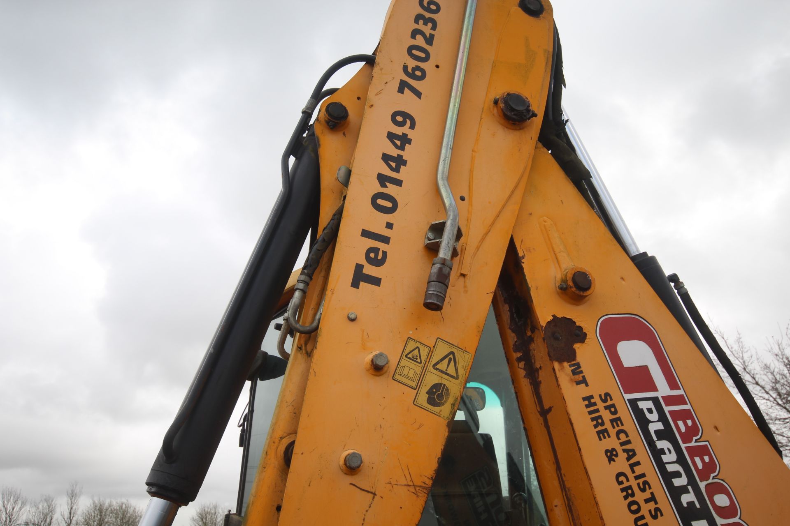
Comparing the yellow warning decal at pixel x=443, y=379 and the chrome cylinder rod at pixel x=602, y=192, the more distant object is the chrome cylinder rod.
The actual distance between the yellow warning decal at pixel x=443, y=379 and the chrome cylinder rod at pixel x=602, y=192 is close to 3 ft.
